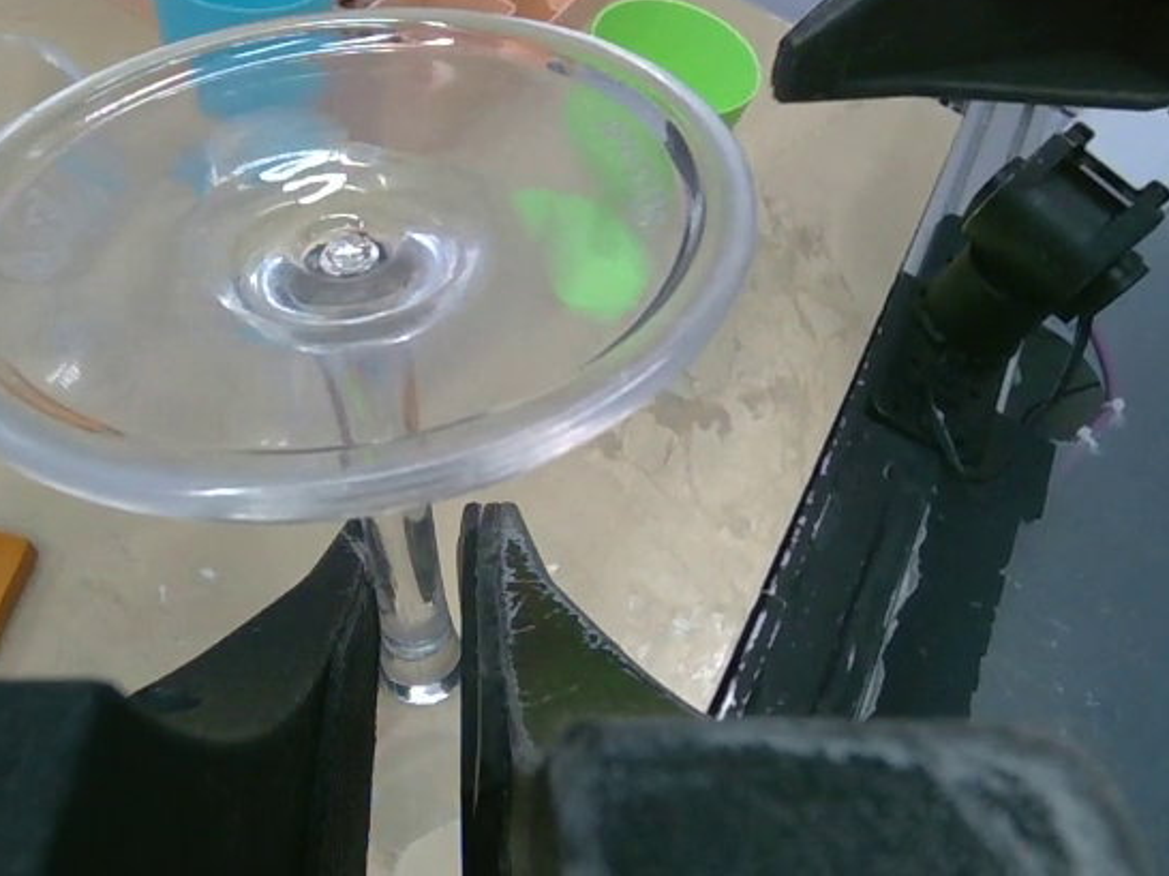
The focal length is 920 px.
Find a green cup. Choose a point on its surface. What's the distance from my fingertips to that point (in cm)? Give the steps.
Where the fingertips would meet: at (449, 526), depth ≈ 14.8 cm
Green cup: at (662, 28), depth ≈ 45.9 cm
Ahead = object depth - fingertip depth = 45.9 - 14.8 = 31.1 cm
Right of the fingertips ≈ 9.0 cm
Down from the fingertips ≈ -19.6 cm
Distance = √(ahead² + right² + down²) = √(31.1² + 9.0² + (-19.6)²) = 37.8 cm
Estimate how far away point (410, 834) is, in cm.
38.3
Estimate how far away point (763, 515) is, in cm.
50.0
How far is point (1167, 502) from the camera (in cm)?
54.8
